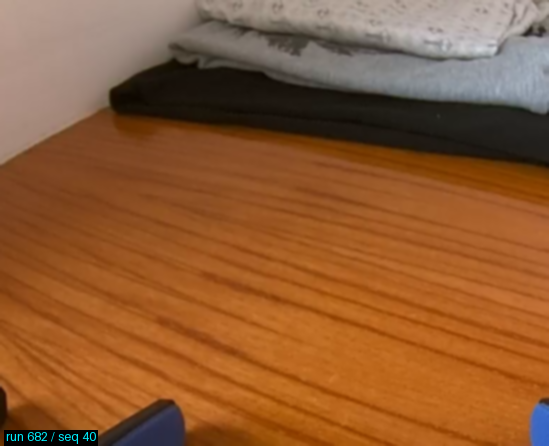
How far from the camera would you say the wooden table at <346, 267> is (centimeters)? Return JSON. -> {"value_cm": 22.0}
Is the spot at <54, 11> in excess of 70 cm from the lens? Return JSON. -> {"value": false}
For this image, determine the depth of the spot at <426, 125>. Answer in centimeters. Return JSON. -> {"value_cm": 30.6}
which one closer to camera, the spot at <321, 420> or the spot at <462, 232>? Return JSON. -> {"value": "spot at <321, 420>"}
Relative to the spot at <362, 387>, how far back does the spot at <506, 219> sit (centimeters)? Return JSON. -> {"value_cm": 7.6}
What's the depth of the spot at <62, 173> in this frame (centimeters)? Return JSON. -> {"value_cm": 32.5}
